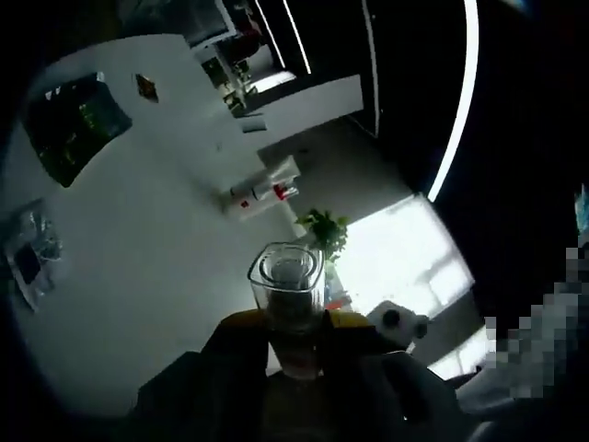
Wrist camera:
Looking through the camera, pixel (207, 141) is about 0.5 metres away.
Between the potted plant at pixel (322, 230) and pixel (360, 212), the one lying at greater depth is pixel (360, 212).
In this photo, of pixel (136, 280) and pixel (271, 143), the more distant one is pixel (271, 143).
